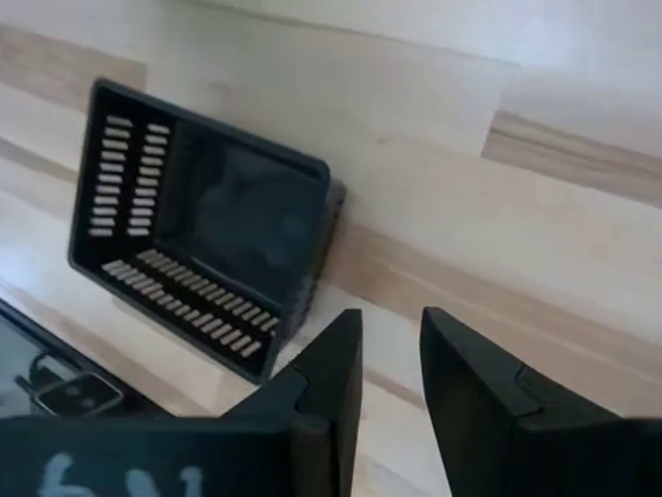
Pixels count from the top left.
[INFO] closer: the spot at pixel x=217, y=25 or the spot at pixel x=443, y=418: spot at pixel x=443, y=418
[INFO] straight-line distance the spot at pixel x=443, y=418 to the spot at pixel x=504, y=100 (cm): 16.3
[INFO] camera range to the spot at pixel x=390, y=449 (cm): 25.6
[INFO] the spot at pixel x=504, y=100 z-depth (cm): 20.6
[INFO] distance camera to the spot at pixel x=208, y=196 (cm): 29.6
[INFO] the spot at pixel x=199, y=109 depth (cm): 29.1
